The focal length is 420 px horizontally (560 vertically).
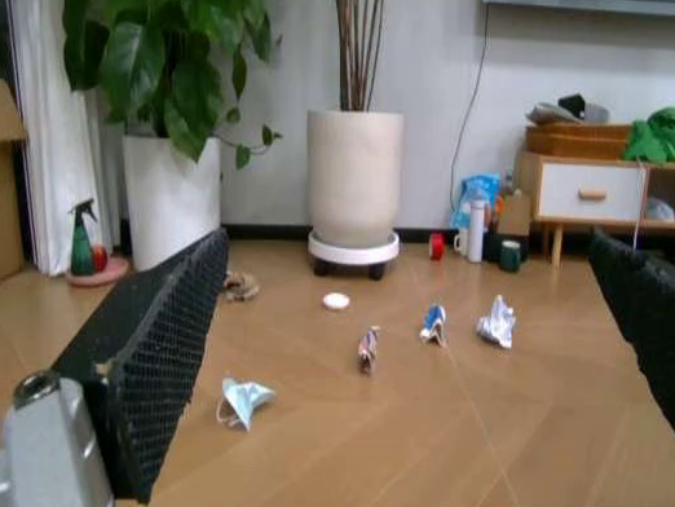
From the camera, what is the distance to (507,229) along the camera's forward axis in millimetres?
1901

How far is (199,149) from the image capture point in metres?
1.575

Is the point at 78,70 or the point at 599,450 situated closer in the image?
the point at 599,450

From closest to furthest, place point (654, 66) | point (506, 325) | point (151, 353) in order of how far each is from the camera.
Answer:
point (151, 353)
point (506, 325)
point (654, 66)

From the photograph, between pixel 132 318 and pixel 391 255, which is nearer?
pixel 132 318

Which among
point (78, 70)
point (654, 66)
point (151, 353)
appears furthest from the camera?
point (654, 66)

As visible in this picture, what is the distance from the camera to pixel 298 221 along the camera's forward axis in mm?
2200

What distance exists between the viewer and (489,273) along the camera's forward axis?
71.70 inches

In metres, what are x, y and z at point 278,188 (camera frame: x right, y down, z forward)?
(-0.301, -0.255, 2.175)

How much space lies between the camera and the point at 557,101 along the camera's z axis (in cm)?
189.7

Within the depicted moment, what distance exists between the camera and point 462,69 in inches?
80.87

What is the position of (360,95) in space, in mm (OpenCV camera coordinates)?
(97, -496, 1717)

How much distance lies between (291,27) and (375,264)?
3.292 ft

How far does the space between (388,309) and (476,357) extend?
0.367 meters

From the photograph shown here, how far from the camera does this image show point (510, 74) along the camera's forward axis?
2.055 meters

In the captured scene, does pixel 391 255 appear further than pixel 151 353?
Yes

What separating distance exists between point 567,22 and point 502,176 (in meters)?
0.664

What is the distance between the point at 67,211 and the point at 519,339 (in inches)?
67.44

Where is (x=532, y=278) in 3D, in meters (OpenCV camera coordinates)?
(0.853, 0.083, 1.766)

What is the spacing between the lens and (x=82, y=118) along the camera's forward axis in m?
1.662

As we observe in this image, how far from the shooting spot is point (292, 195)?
7.149 ft

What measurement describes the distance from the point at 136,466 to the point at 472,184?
2.140 meters

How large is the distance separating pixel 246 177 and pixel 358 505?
163.2cm
